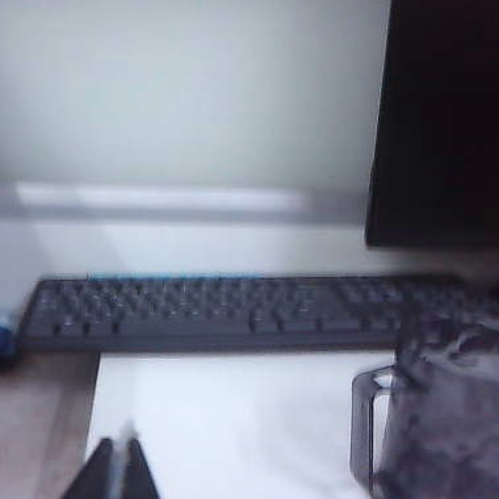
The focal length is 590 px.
**Question:** Please find the distance between the dark dimpled cup at <468, 385> and the gripper's fingertips. [cm] No need to be exact. Write numbers in words.
**Answer:** twenty-five centimetres

**Question:** Estimate depth: the black keyboard at <130, 313>. [cm] No need to be exact. Write numbers in words.
**Answer:** fifty-three centimetres

